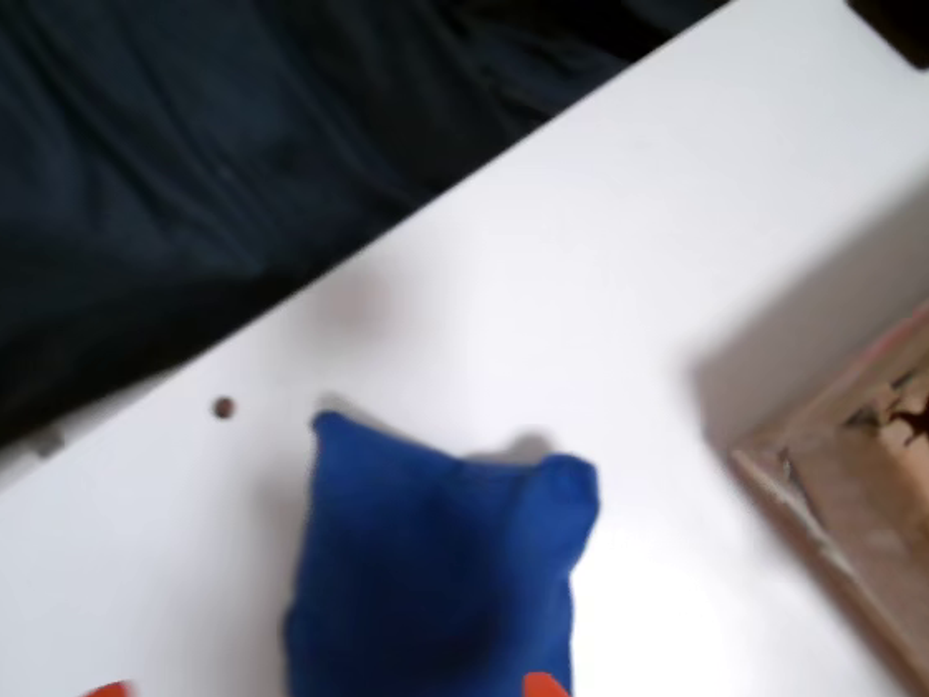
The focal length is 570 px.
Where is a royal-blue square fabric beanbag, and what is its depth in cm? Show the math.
Location: (431, 603)
Opposite edges: (296, 575), (571, 617)
Size in the image = √((571 - 296)² + (617 - 575)²) = 278 px
True size ≈ 8.3 cm
Depth = focal length × true size / size in the image = 570 × 8.3 / 278 = 17.0 cm
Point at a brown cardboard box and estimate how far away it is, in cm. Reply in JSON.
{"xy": [888, 528], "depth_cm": 13.0}
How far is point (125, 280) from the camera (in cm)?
24.1
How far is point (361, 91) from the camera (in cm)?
25.4
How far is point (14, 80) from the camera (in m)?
0.213
